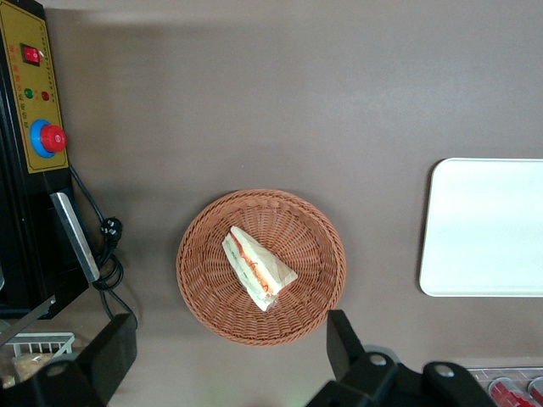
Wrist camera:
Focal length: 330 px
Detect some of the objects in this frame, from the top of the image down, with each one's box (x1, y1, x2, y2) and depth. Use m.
- black and yellow machine: [0, 0, 88, 318], 0.493 m
- white tray: [420, 159, 543, 297], 0.608 m
- brown wicker basket: [176, 189, 346, 346], 0.588 m
- wrapped sandwich: [222, 226, 298, 311], 0.514 m

